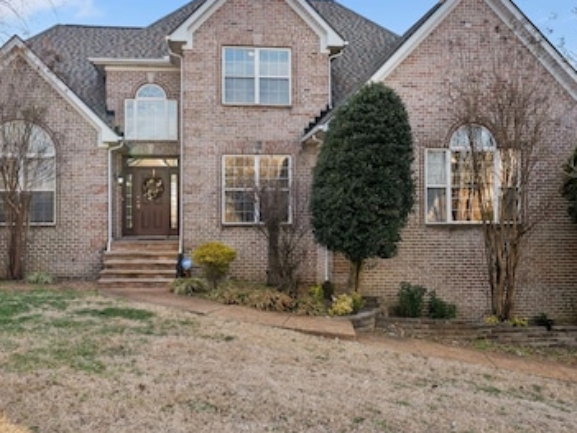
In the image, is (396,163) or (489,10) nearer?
(396,163)

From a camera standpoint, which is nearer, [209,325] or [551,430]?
[551,430]

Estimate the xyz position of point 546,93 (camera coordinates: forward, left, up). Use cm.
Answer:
(1251, -577, 277)

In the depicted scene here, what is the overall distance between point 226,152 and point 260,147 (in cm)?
84

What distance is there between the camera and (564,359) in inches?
403

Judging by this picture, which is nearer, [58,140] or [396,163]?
[396,163]

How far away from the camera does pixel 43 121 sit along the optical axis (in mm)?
12787

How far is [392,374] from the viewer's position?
22.7 feet

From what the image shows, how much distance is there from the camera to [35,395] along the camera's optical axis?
4.62 m

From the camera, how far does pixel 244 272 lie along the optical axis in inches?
514

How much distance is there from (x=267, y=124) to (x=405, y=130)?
3.91 meters

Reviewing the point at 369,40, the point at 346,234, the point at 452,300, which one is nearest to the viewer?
the point at 346,234

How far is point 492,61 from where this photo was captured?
1260cm

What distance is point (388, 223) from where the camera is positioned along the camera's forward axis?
1044 centimetres

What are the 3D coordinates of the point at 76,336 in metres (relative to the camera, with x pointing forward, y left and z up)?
(6.91, 2.72, -1.53)

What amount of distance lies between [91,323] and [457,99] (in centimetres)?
894

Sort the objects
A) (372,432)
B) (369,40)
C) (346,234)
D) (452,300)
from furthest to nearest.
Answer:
(369,40) > (452,300) > (346,234) > (372,432)

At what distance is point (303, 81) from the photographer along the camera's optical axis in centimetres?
1339

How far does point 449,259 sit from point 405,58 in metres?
4.65

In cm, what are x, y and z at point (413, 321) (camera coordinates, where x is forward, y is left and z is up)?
(1147, -258, -218)

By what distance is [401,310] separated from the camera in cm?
1203

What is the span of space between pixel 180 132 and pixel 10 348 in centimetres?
860

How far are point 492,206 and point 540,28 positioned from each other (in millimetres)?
4201
